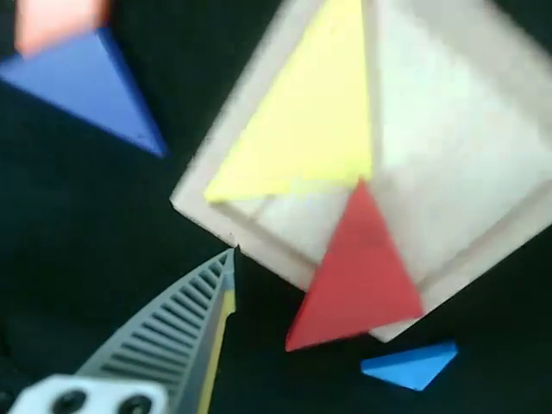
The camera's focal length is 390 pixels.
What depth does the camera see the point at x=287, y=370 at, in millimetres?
I'd say 219 mm.
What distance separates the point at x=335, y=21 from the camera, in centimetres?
It's about 12.8 cm away.
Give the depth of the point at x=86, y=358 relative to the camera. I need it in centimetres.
Somewhere near 23.9 cm.
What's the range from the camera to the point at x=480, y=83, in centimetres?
Roughly 13.4 cm from the viewpoint.
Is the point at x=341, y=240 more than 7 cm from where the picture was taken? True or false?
true
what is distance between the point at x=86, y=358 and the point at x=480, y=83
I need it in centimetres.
Estimated: 25.0 cm.
